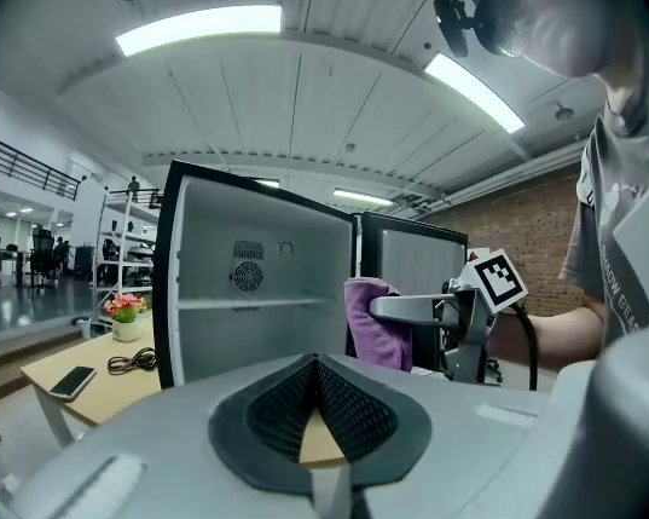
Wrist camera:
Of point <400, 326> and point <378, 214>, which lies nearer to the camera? point <400, 326>
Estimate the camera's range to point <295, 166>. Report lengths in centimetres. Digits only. 268.5
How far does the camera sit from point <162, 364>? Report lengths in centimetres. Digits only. 18.5
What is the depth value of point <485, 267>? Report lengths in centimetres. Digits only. 17.5
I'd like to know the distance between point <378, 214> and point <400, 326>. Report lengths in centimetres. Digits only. 29.8
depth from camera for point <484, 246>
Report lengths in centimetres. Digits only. 246.5
